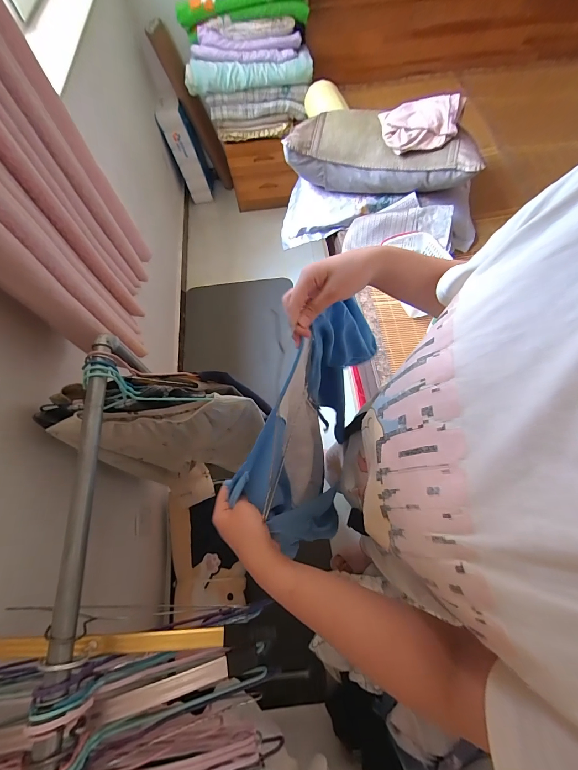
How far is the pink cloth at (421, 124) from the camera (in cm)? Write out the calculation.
Edges: (378, 118), (465, 100)
Physical span ~ 28.7 cm
Apparent span = sqrt((465 - 378)**2 + (118 - 100)**2) = 89 px
Focal length ~ 320 px
Distance from the camera = focal length * physical span / apparent span = 320 * 28.7 / 89 = 103.2 cm
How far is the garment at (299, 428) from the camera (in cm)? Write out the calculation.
Edges: (373, 333), (270, 533)
Physical span ~ 39.4 cm
Apparent span = sqrt((373 - 270)**2 + (533 - 333)**2) = 225 px
Distance from the camera = focal length * physical span / apparent span = 320 * 39.4 / 225 = 56.0 cm
